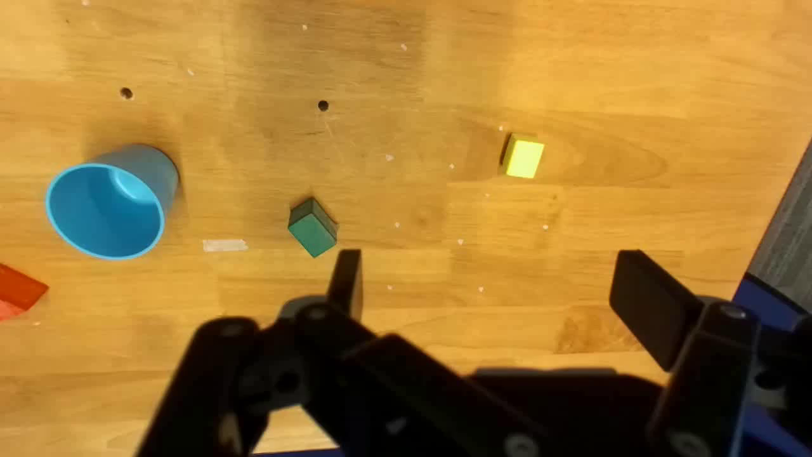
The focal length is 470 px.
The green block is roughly 52 mm across.
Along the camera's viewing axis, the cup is 387 mm out.
